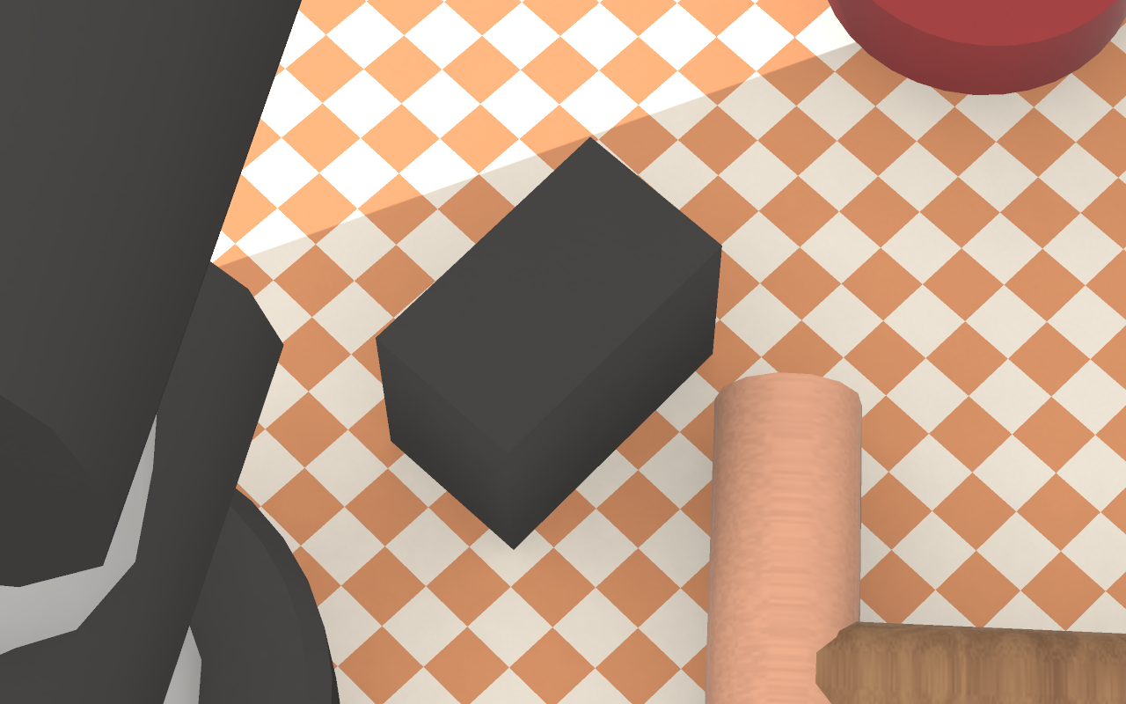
**Question:** How far apart, point to point, are the point at (x=587, y=388) and the block at pixel (x=551, y=341)? Answer in cm.
**Answer:** 1.0cm

**Question:** Tell me which of the block at pixel (x=551, y=341) and the point at (x=181, y=482) is more distant from the lens.
**Answer:** the block at pixel (x=551, y=341)

**Question:** What's the distance to the point at (x=404, y=345) from the camera position? Answer in cm.
**Answer:** 53.5cm

